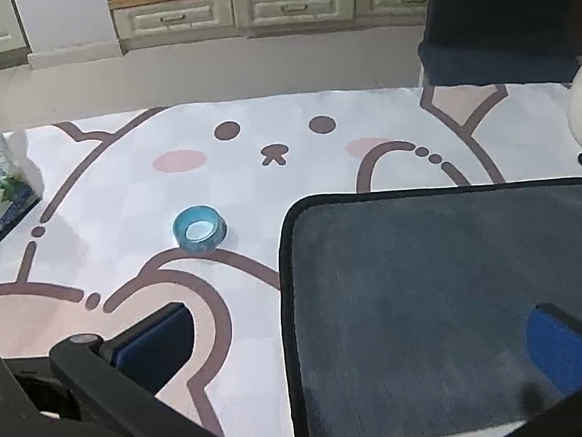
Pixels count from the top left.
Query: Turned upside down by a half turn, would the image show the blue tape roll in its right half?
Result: Yes
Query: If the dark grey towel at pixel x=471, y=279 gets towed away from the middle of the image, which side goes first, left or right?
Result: Right
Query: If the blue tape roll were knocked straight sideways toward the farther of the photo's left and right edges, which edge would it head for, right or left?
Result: Right
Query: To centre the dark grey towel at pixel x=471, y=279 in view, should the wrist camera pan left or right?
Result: Right
